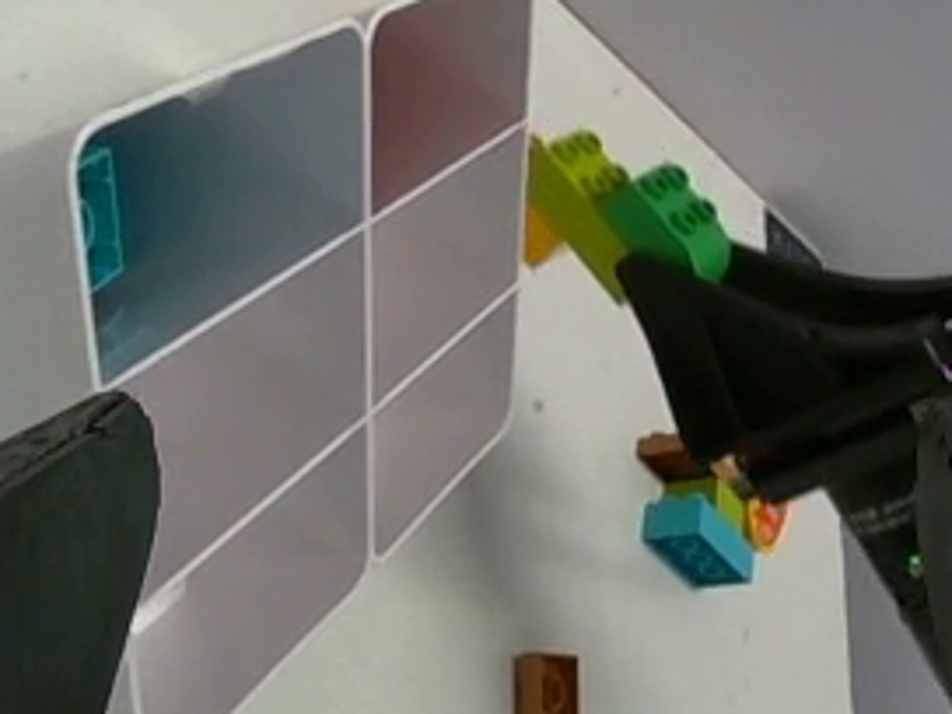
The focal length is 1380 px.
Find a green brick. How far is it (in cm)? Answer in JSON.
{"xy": [656, 211], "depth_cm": 49.3}
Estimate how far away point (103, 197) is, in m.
0.331
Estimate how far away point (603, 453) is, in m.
0.663
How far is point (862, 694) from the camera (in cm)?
93.5
